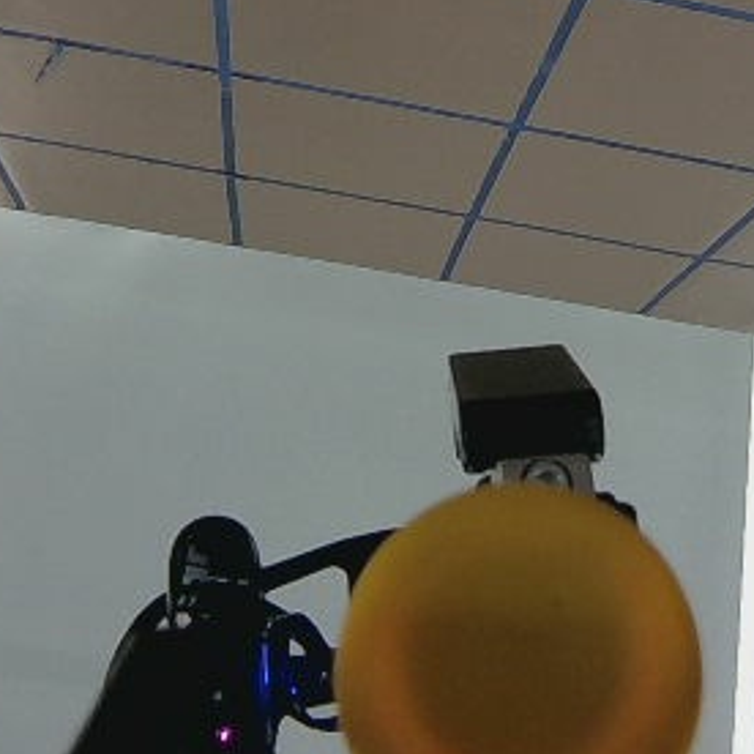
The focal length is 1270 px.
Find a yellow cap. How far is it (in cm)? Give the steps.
Position in the image: (517, 654)
Endpoints: (337, 666), (700, 666)
Size in pixels = 700 - 337 = 363 px
True size ≈ 4.7 cm
Distance from the camera = focal length * true size / size in pixels = 1270 * 4.7 / 363 = 16.4 cm
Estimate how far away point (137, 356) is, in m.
2.49
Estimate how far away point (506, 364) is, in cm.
26.9
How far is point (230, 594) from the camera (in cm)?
33.4
